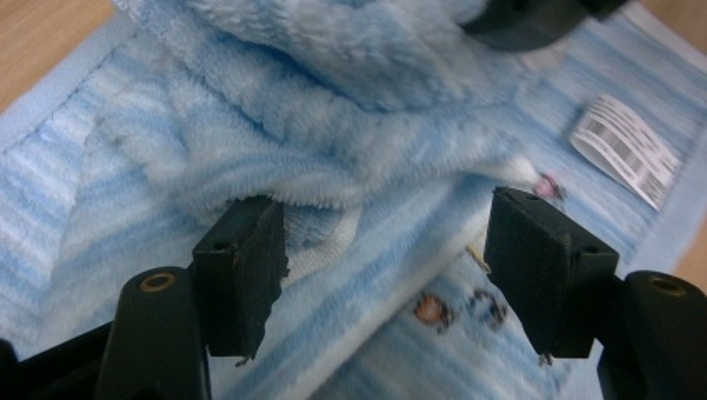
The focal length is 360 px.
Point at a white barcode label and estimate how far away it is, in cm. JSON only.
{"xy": [624, 149], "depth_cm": 14.1}
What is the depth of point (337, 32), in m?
0.09
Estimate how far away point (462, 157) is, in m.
0.10
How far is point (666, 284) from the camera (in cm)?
6.2
